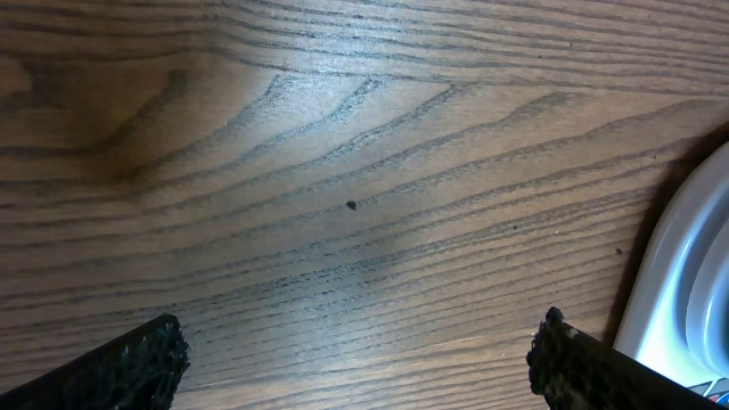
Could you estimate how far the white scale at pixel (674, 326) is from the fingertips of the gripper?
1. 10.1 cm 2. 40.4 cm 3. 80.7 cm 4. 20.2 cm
4.
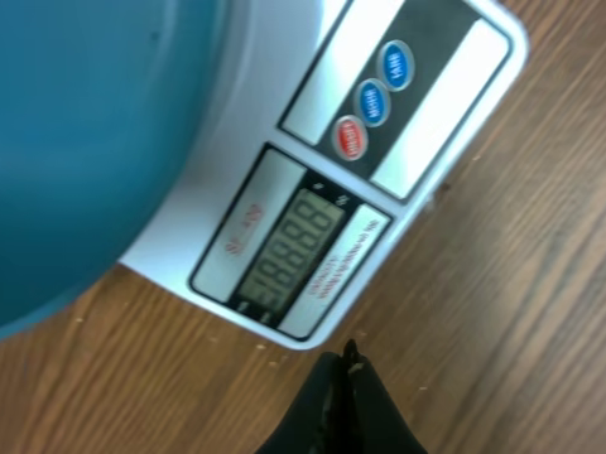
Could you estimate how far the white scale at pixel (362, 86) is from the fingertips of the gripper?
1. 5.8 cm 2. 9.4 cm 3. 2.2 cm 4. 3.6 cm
2.
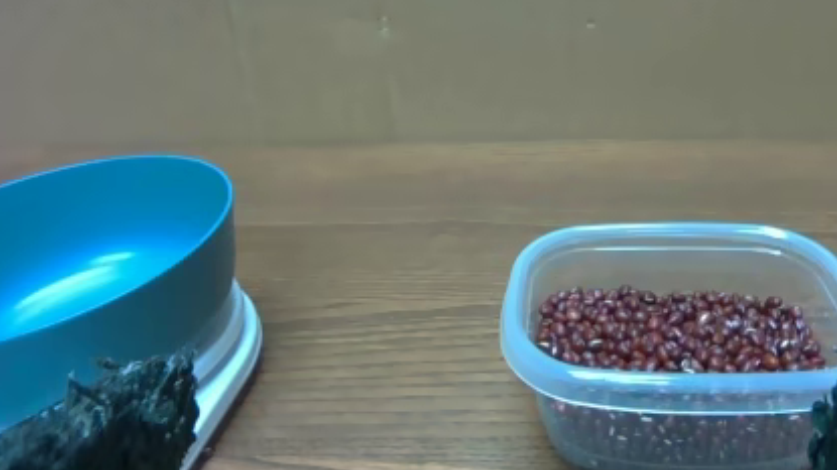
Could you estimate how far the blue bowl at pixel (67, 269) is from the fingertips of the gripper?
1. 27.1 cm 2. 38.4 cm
2.
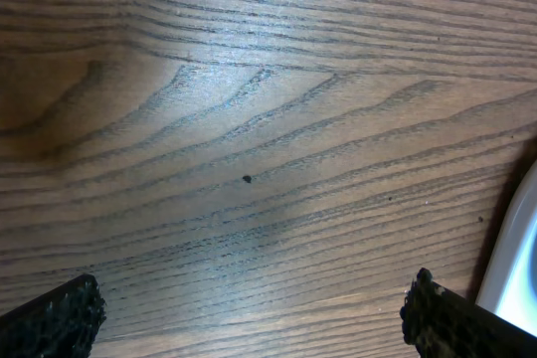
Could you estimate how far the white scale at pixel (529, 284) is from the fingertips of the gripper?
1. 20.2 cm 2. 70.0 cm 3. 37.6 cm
1.
